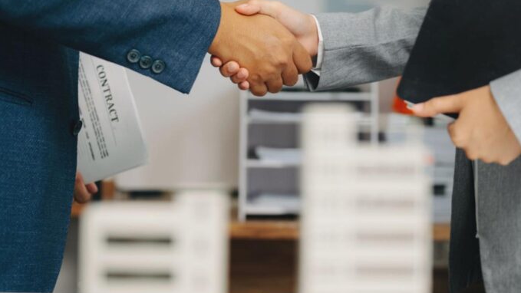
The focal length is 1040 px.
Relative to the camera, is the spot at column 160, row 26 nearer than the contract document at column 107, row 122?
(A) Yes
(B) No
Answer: A
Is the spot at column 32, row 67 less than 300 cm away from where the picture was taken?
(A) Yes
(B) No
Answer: A
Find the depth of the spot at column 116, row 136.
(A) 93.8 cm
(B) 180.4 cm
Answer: B
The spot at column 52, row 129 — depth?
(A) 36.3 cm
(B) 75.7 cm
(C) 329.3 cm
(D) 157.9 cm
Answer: D
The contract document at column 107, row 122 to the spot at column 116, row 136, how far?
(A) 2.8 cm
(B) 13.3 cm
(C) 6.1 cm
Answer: A
